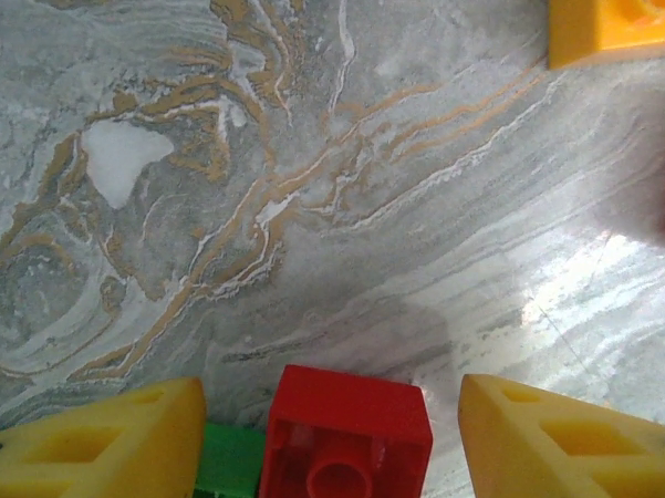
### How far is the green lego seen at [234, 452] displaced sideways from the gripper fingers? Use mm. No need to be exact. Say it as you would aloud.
Twenty-two millimetres left.

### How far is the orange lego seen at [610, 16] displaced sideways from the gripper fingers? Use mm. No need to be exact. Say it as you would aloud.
Forty-four millimetres right.

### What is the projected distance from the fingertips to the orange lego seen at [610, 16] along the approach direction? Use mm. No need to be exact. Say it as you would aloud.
Eight millimetres.

